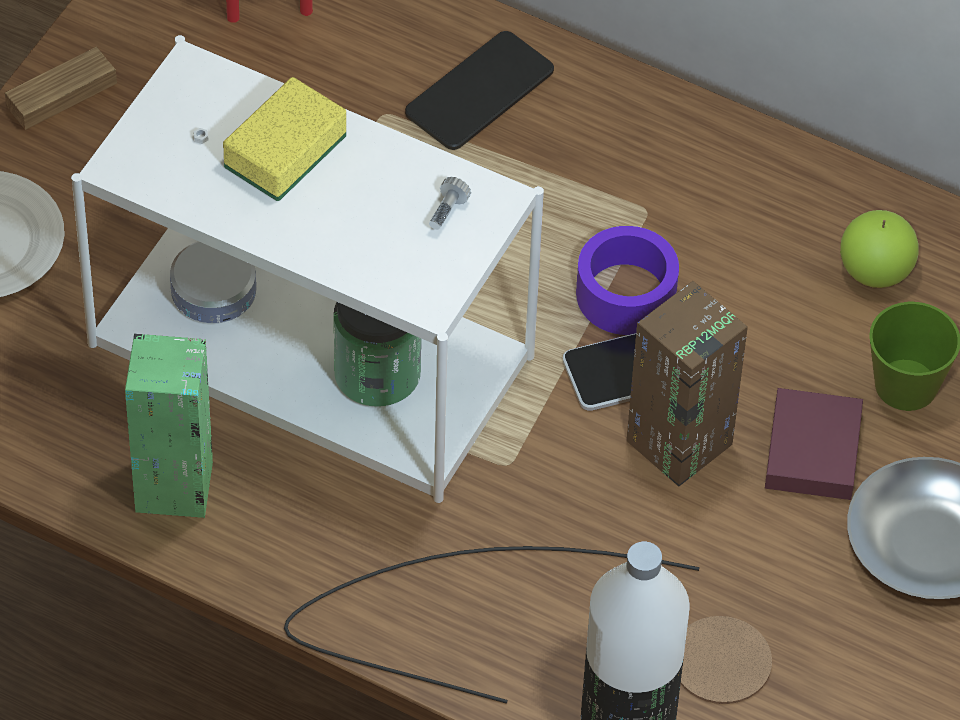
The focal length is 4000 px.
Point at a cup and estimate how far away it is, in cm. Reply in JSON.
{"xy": [912, 353], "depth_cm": 397.5}
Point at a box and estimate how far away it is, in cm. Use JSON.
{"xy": [686, 383], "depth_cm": 375.6}
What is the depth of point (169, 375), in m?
3.704
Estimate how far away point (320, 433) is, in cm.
389.8
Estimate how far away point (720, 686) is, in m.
3.756
